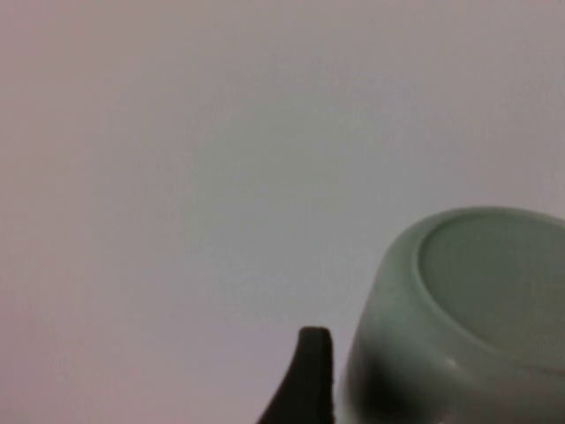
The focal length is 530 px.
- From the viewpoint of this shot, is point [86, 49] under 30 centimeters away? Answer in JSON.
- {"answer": false}
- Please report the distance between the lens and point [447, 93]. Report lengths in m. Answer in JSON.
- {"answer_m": 0.371}
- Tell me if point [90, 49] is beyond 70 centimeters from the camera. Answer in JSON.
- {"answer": false}
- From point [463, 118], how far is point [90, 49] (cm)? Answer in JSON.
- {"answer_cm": 27.9}
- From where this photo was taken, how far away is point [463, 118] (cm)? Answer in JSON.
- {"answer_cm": 37.1}
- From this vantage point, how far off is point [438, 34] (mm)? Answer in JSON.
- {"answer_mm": 370}
